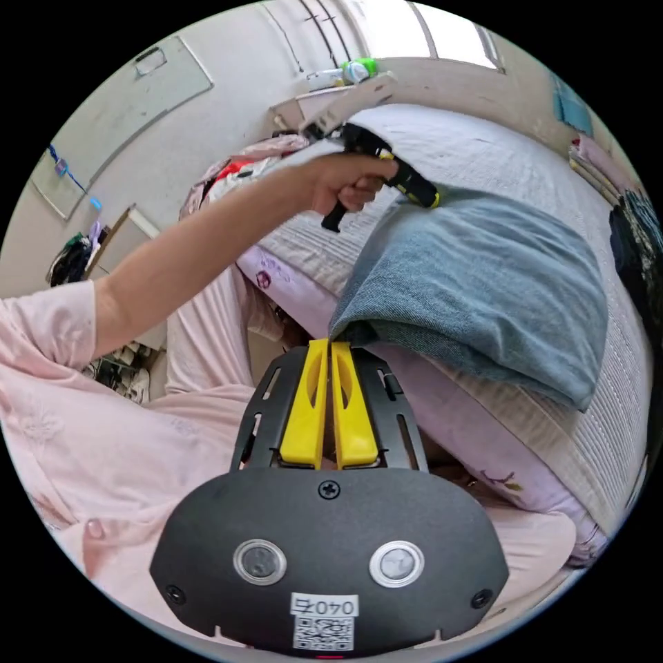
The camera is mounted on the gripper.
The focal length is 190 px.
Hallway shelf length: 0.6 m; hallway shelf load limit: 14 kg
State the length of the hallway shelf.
0.6 m
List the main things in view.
Bed, folded denim, gripper with yellow jaws, person's arm, handheld device, window
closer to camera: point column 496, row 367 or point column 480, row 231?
point column 496, row 367
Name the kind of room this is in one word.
Bedroom
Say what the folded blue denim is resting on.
The folded blue denim is resting on the bed.
